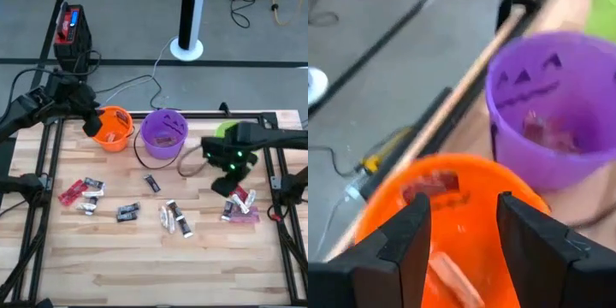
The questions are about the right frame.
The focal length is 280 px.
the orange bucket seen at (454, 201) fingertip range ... 22 cm
